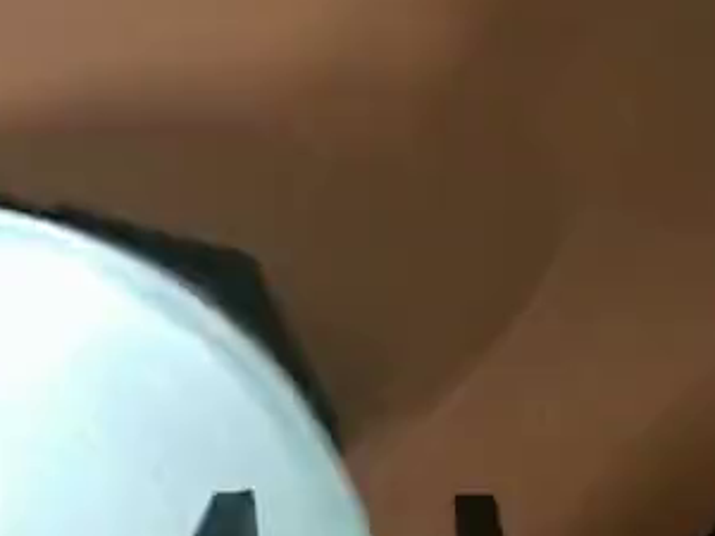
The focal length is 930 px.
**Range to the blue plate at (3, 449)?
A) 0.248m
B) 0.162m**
A

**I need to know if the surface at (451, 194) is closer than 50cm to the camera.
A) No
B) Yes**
B

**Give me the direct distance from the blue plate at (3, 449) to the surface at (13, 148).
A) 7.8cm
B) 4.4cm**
A

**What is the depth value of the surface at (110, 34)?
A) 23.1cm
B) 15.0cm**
A

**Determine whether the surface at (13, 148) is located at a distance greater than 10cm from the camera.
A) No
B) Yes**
B

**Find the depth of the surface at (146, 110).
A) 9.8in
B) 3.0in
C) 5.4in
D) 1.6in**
A

